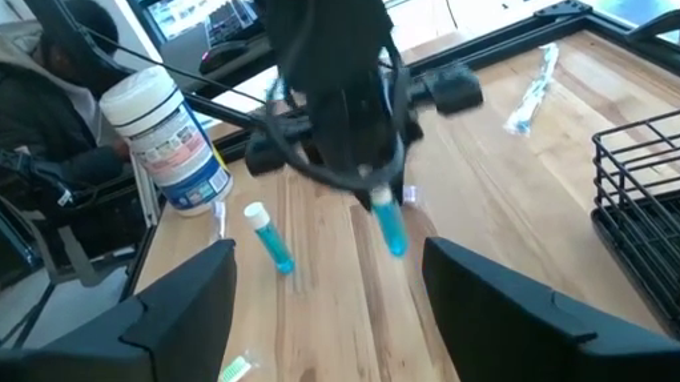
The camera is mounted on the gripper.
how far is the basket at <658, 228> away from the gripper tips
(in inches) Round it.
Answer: 15 inches
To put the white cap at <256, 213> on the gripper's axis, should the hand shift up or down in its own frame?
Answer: down
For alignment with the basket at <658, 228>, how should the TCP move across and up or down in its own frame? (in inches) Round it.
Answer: right by 11 inches, then down by 4 inches
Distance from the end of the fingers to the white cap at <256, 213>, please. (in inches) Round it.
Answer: 14 inches
